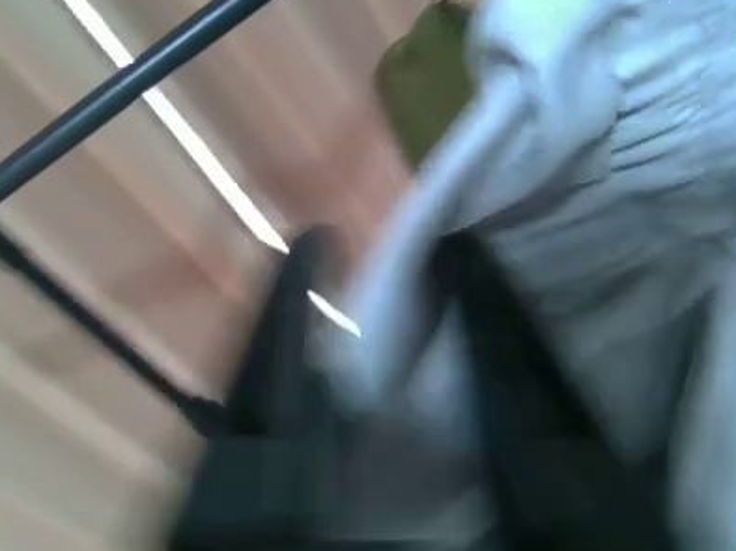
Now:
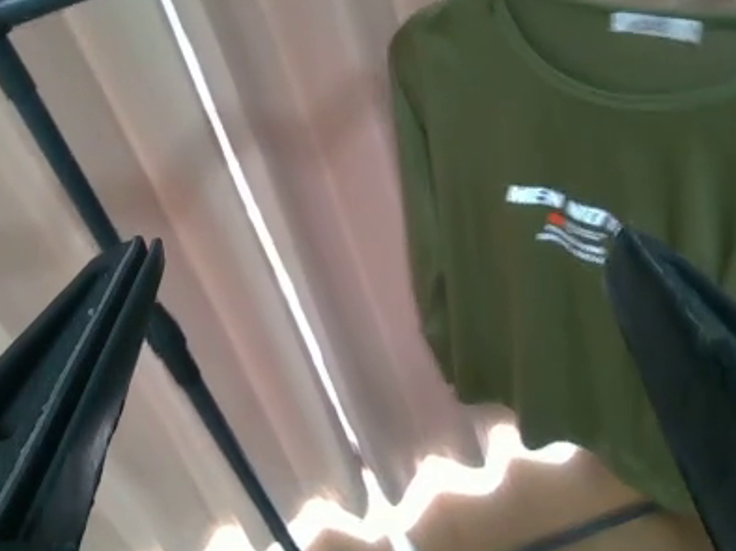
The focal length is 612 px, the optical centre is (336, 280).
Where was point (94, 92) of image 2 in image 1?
[113, 194]
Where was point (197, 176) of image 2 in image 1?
[227, 242]
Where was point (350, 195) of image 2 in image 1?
[379, 222]
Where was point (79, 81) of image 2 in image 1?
[97, 188]
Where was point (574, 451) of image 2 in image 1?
hidden
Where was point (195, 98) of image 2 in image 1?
[205, 173]
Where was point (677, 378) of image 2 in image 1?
on the gripper
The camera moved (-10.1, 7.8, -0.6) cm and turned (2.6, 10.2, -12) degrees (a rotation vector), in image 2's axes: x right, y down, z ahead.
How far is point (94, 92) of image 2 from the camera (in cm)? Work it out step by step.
In image 1: (113, 194)
Lens distortion: small
Without the rotation = (113, 194) rotated by (-2.6, -10.2, 12) degrees = (5, 156)
Disparity in x = 5 - 94 = -89 px
Pixels from centre = 5 - 336 = -331 px
Depth = (focal length * move right - pixels from centre * move ahead) / disparity = (612 * (-10.1) - (-331) * (-0.6)) / (-89) = (-6181.2 - 198.6) / (-89) = -6379.8 / (-89) = 71.7 cm
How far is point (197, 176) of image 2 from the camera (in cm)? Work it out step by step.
In image 1: (227, 242)
Lens distortion: small
Without the rotation = (227, 242) rotated by (-2.6, -10.2, 12) degrees = (119, 234)
Disparity in x = 119 - 197 = -78 px
Pixels from centre = 119 - 336 = -217 px
Depth = (focal length * move right - pixels from centre * move ahead) / disparity = (612 * (-10.1) - (-217) * (-0.6)) / (-78) = (-6181.2 - 130.2) / (-78) = -6311.4 / (-78) = 80.9 cm
